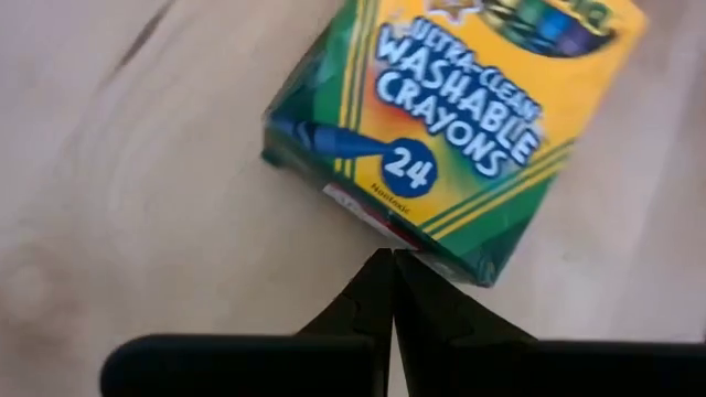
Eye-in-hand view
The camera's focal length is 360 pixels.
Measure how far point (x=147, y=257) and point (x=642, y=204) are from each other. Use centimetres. around 19.0 cm
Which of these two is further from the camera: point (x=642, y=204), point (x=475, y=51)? point (x=642, y=204)
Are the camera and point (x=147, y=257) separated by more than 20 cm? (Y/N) N
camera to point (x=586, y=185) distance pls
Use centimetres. around 14.3 cm
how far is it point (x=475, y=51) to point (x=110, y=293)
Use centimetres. around 12.4 cm
